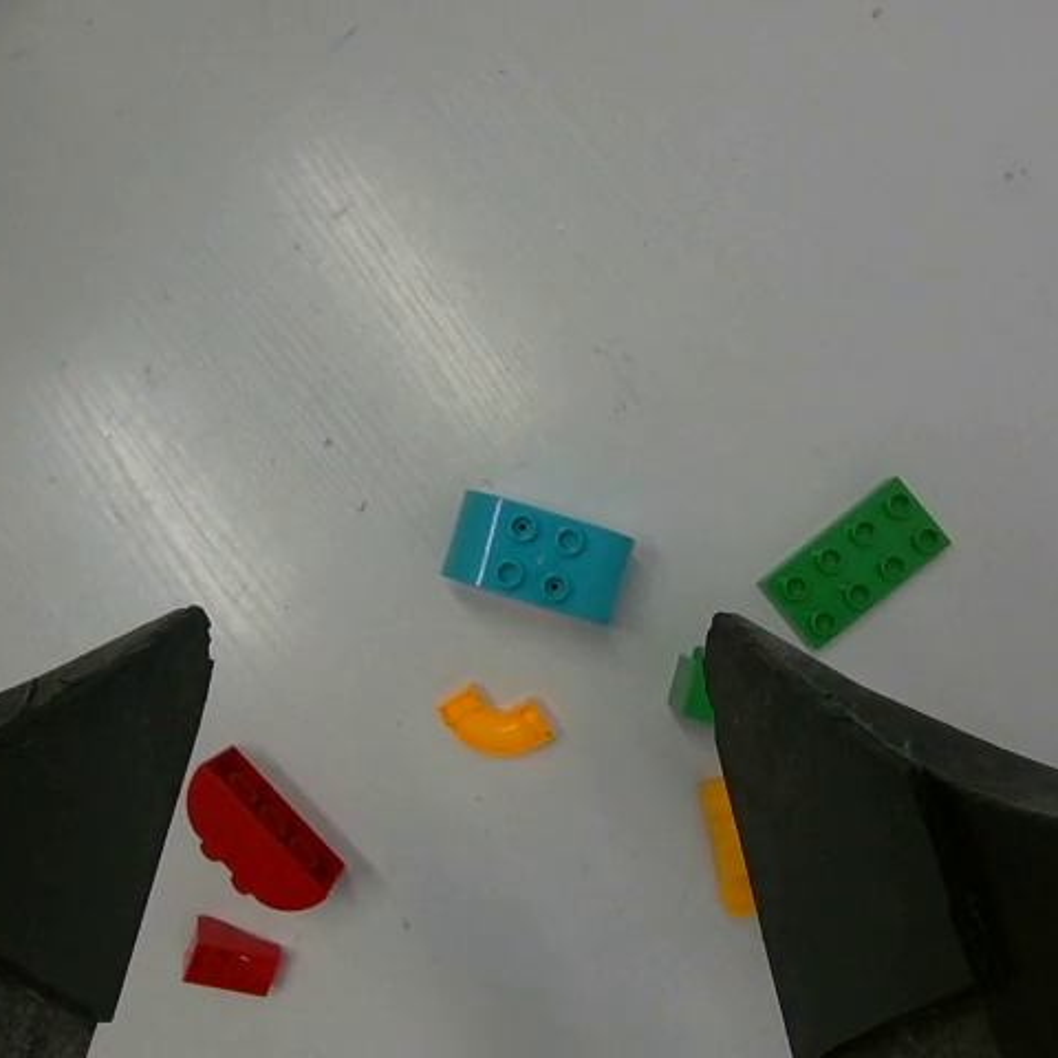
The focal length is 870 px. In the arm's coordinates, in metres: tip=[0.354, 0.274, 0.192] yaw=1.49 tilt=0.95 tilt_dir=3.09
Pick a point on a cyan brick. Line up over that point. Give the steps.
Cyan brick: pixel (536, 556)
Going straight down, the gripper lands at: (499, 609)
Error right in the image: about 0.015 m
Error up in the image: about 0.018 m
Image right, in the arm's axes = (cos(yaw), sin(yaw)) = (cos(1.49), sin(1.49)) = (0.081, 0.997)
Image up, in the arm's axes = (-sin(yaw), cos(yaw)) = (-0.997, 0.081)
Move = error right * image right + error up * image up = 0.015 * (0.081, 0.997) + 0.018 * (-0.997, 0.081) = (-0.017, 0.016) m
Target = tip + move = (0.354, 0.274) + (-0.017, 0.016) = (0.337, 0.290) m
Distance to move = sqrt((-0.017)^2 + 0.016^2) = 0.023 m
Lined up before the move (within 0.02 m)? 0.023 >= 0.02, so no
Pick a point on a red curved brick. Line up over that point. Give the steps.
Red curved brick: pixel (267, 829)
Going straight down, the gripper lands at: (499, 609)
Error right in the image: about -0.079 m
Error up in the image: about -0.076 m
Image right, in the arm's axes = (cos(yaw), sin(yaw)) = (cos(1.49), sin(1.49)) = (0.081, 0.997)
Image up, in the arm's axes = (-sin(yaw), cos(yaw)) = (-0.997, 0.081)
Move = error right * image right + error up * image up = -0.079 * (0.081, 0.997) + (-0.076) * (-0.997, 0.081) = (0.069, -0.085) m
Target = tip + move = (0.354, 0.274) + (0.069, -0.085) = (0.423, 0.189) m
Distance to move = sqrt(0.069^2 + (-0.085)^2) = 0.109 m
Lined up before the move (within 0.02 m)? 0.109 >= 0.02, so no
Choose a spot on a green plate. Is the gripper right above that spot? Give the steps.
Green plate: pixel (851, 563)
Going straight down, the gripper lands at: (499, 609)
Error right in the image: about 0.129 m
Error up in the image: about 0.016 m
Image right, in the arm's axes = (cos(yaw), sin(yaw)) = (cos(1.49), sin(1.49)) = (0.081, 0.997)
Image up, in the arm's axes = (-sin(yaw), cos(yaw)) = (-0.997, 0.081)
Move = error right * image right + error up * image up = 0.129 * (0.081, 0.997) + 0.016 * (-0.997, 0.081) = (-0.006, 0.130) m
Target = tip + move = (0.354, 0.274) + (-0.006, 0.130) = (0.348, 0.404) m
Distance to move = sqrt((-0.006)^2 + 0.130^2) = 0.130 m
Lined up (within 0.02 m)? 0.130 >= 0.02, so no
